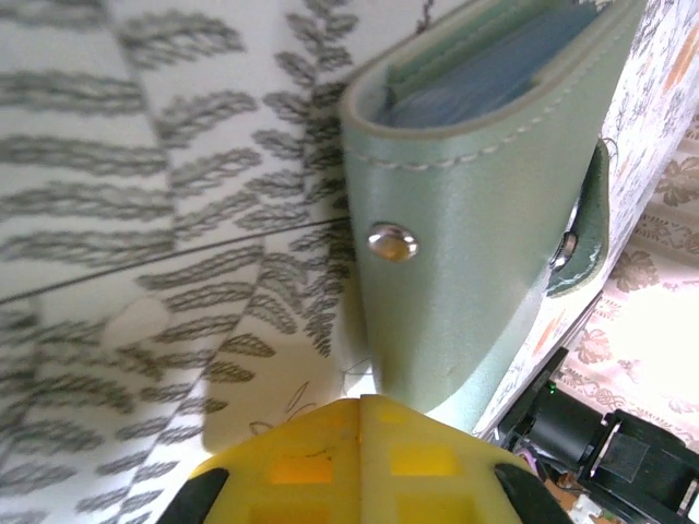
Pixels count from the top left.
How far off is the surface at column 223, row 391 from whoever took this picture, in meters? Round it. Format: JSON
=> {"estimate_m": 0.06}
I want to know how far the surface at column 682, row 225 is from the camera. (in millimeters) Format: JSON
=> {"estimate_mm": 591}
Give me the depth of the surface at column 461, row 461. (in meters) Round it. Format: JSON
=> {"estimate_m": 0.07}
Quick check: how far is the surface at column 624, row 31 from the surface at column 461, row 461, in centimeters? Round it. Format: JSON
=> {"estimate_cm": 7}
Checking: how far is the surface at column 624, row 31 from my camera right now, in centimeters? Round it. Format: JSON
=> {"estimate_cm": 6}
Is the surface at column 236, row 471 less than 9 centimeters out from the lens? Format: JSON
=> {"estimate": true}
